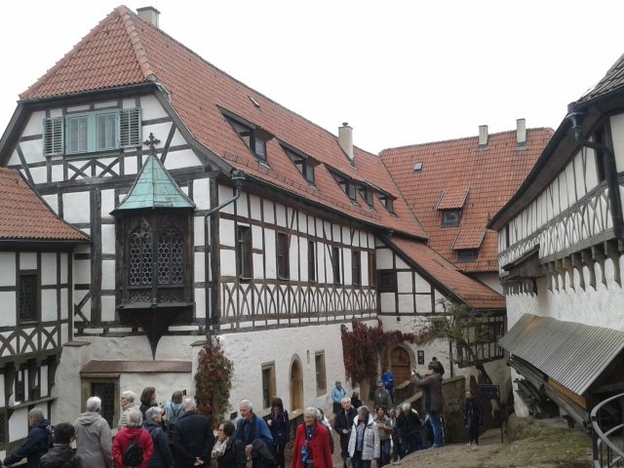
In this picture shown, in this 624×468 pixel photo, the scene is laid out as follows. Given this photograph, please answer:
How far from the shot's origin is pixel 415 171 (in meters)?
38.0

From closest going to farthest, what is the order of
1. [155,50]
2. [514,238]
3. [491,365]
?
1. [155,50]
2. [514,238]
3. [491,365]

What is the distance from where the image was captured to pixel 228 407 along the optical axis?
16.9 m

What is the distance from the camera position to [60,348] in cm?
1734

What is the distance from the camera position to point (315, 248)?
23.4 m

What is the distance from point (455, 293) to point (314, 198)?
860 cm

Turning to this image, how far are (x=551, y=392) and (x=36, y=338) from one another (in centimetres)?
1093

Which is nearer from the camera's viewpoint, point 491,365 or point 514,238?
point 514,238

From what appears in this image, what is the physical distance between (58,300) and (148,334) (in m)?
2.41

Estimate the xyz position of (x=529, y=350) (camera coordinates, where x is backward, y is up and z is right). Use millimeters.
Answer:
(-16879, -2597, 4853)

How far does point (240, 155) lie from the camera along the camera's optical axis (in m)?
19.3

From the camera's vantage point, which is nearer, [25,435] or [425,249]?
[25,435]

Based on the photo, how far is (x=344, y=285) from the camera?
2594 centimetres

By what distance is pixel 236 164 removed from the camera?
18217mm

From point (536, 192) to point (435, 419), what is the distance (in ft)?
20.4

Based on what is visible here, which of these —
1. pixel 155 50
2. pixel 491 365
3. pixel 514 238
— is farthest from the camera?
pixel 491 365

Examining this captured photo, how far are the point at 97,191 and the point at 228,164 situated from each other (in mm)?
3483

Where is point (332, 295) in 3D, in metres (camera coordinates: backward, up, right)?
(-24.66, -2.03, 0.69)

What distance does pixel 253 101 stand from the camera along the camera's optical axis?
84.7 ft

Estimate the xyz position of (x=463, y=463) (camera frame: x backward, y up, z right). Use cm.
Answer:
(-1222, -371, 245)

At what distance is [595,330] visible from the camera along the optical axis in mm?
12654

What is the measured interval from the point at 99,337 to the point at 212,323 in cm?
286

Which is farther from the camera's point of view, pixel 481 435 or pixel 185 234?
pixel 481 435
